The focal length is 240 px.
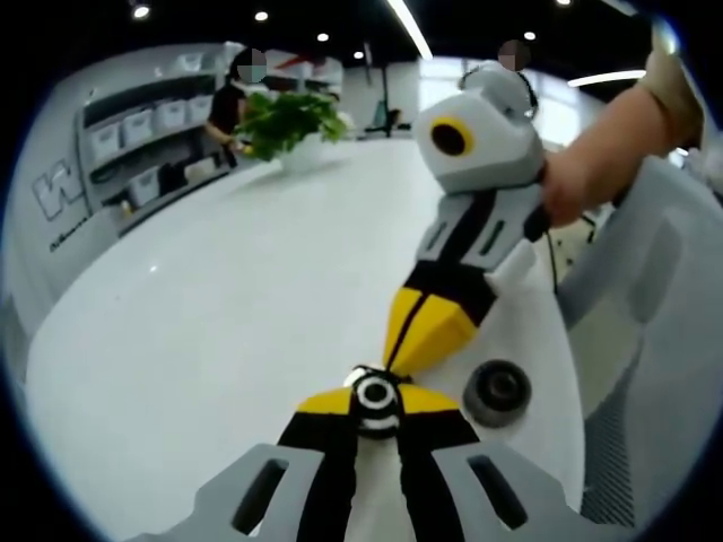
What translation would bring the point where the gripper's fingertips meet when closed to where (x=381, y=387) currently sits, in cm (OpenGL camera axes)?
(0.3, -0.3, -0.8)

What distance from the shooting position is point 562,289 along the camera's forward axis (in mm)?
199

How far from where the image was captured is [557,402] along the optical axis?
0.111 metres

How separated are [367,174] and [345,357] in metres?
0.538

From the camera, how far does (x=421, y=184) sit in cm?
49.1

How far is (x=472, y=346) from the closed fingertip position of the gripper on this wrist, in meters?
0.087

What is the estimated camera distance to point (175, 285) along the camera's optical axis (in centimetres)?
25.2

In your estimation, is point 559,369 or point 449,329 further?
point 559,369

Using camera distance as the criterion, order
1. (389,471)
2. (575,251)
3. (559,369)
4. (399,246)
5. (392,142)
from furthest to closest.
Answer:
(575,251), (392,142), (399,246), (559,369), (389,471)

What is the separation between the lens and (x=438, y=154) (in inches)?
5.25

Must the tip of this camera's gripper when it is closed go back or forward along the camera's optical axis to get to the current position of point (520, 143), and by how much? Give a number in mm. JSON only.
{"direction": "back", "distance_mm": 18}

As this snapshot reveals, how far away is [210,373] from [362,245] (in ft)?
0.706

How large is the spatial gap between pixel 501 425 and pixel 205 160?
8.650 feet

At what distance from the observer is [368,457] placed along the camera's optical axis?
0.106 meters

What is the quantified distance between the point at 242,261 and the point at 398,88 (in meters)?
4.963

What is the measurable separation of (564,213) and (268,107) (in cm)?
76.8

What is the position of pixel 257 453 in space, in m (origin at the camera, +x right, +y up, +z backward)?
(-0.034, -0.053, -0.052)

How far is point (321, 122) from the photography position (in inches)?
23.01

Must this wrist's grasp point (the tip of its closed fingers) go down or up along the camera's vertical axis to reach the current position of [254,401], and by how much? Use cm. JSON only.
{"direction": "down", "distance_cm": 2.7}

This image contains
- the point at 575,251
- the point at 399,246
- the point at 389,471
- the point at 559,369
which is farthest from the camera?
the point at 575,251

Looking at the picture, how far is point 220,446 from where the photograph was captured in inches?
4.08

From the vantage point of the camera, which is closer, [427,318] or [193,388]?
[427,318]

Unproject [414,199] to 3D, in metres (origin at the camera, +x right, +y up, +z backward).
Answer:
(0.079, 0.140, -0.414)

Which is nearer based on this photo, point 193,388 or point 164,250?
point 193,388

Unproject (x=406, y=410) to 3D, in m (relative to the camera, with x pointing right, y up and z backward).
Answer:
(0.014, -0.054, -0.085)

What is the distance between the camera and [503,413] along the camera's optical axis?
0.102 m

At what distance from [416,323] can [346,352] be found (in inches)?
2.81
